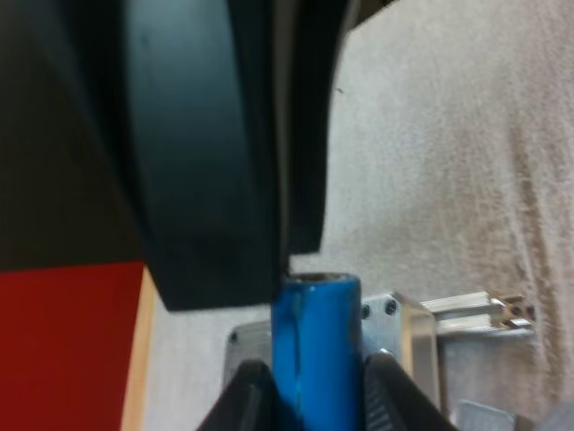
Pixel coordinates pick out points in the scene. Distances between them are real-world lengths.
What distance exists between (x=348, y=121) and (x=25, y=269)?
62.9 cm

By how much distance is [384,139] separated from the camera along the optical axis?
525mm

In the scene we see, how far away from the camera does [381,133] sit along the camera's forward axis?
53.1cm

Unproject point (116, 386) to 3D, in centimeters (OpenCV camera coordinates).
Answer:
(-29.7, 29.9, 101.4)

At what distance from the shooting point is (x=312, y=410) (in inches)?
3.51

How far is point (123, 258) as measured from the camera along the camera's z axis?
106.7 cm

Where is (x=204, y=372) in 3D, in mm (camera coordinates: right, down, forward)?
(-85, 162, 596)

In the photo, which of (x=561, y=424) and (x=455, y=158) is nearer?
(x=561, y=424)

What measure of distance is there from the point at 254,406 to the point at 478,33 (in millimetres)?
473

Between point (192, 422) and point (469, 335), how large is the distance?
1.049 feet

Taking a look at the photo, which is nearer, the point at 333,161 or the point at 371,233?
the point at 371,233

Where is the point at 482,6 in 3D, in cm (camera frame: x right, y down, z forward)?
(16.7, -17.8, 49.4)

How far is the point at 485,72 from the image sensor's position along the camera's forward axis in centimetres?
46.8

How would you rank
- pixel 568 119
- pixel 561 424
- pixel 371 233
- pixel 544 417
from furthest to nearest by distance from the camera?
pixel 371 233 → pixel 568 119 → pixel 544 417 → pixel 561 424

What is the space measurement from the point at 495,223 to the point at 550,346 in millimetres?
96

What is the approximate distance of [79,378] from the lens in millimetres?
972

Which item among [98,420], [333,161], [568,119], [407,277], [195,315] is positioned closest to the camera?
[568,119]

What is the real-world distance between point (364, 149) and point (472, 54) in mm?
123

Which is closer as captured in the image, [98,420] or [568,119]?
[568,119]

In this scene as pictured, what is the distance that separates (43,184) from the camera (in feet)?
3.24

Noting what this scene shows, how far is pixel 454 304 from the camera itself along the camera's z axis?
0.39 meters

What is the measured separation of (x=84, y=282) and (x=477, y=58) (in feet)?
2.58

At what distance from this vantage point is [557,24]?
43.4 centimetres
